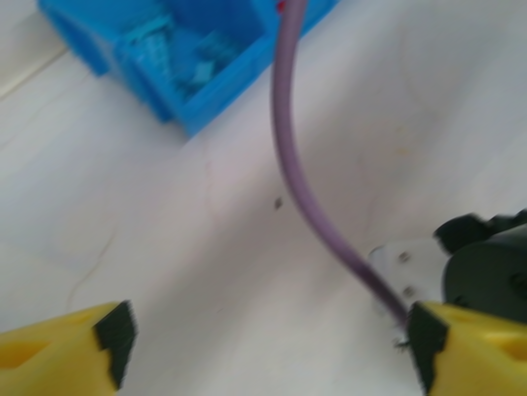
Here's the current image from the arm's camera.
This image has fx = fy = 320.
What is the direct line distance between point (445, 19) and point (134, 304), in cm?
about 51.4 centimeters
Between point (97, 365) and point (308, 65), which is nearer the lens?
point (97, 365)
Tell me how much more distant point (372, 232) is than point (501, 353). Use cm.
about 24.9 centimeters
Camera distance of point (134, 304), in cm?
about 29.9 centimeters
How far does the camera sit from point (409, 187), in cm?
about 32.8 centimeters
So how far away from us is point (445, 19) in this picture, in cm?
about 43.1 centimeters
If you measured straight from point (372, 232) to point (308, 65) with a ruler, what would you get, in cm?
about 23.2 centimeters
